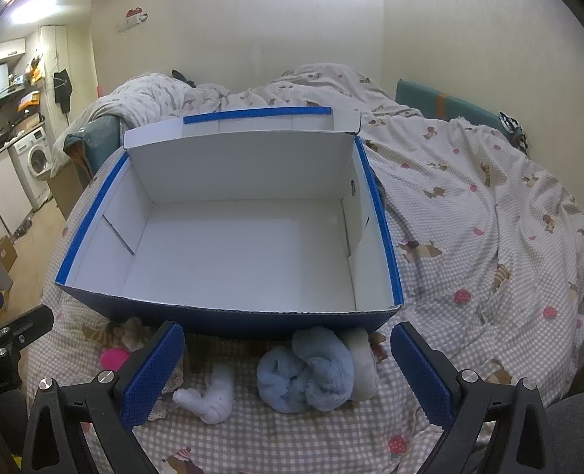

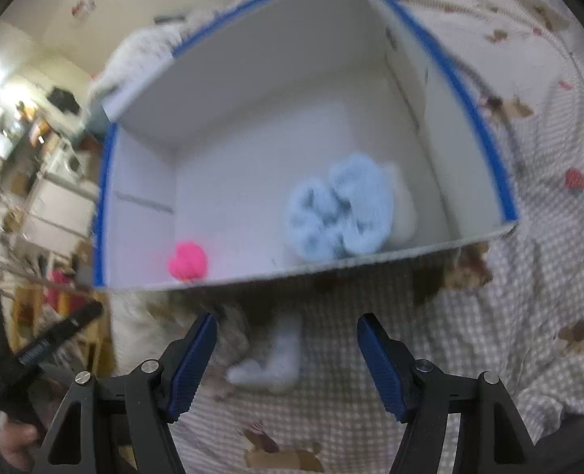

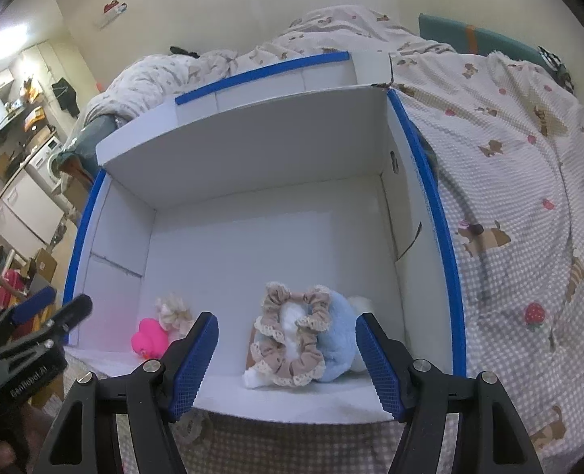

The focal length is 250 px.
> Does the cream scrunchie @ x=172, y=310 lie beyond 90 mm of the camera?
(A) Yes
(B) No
(A)
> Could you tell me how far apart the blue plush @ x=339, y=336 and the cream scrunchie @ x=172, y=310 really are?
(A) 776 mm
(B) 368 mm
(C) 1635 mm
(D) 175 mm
(D)
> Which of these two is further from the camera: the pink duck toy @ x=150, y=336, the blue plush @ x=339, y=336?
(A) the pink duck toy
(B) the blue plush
(A)
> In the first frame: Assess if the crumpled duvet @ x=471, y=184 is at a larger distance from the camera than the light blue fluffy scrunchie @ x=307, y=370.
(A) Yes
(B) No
(A)
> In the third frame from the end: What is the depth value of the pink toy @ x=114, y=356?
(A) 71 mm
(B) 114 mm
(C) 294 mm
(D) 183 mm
(D)
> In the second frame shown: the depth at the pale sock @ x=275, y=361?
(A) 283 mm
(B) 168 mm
(B)
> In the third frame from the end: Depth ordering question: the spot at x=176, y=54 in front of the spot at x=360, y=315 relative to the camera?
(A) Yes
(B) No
(B)
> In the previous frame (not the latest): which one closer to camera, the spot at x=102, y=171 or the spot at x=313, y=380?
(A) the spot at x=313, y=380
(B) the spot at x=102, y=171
(A)
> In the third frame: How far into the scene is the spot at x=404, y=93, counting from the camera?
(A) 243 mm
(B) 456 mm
(B)
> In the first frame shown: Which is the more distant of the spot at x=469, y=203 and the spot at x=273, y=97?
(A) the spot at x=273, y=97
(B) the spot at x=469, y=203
(A)
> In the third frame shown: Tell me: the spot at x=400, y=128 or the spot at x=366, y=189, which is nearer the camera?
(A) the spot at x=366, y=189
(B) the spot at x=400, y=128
(B)
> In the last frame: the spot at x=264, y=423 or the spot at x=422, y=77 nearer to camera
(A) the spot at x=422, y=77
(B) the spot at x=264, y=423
(B)
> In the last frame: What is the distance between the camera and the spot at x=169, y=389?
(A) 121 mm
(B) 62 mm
(B)
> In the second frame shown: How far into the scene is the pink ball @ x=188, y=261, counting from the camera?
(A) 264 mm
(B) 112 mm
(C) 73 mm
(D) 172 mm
(A)
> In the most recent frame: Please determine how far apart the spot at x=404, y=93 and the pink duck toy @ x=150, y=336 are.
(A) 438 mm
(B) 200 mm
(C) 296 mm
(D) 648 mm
(D)
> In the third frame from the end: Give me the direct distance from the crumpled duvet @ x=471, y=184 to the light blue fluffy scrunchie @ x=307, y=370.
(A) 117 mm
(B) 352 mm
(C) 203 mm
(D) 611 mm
(D)
